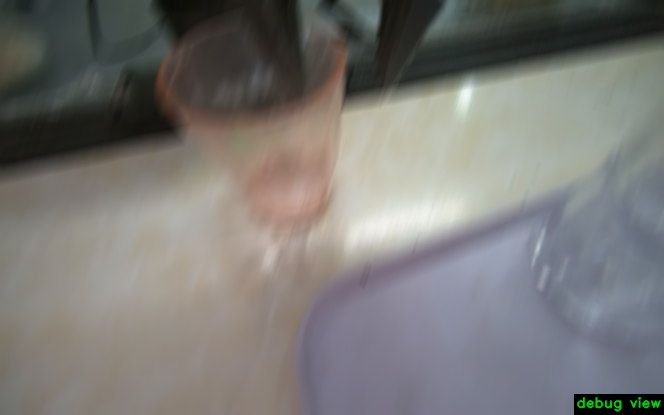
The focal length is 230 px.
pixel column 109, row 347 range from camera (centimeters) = 11.6
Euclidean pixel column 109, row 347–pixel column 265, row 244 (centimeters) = 8.8
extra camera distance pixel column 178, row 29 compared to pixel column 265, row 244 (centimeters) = 2.2
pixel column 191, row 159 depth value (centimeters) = 17.5
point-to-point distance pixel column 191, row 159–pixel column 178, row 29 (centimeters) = 8.3
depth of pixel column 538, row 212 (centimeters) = 13.5
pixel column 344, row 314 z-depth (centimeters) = 11.8
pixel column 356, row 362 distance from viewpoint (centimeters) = 10.8
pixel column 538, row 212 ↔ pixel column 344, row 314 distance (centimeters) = 12.4
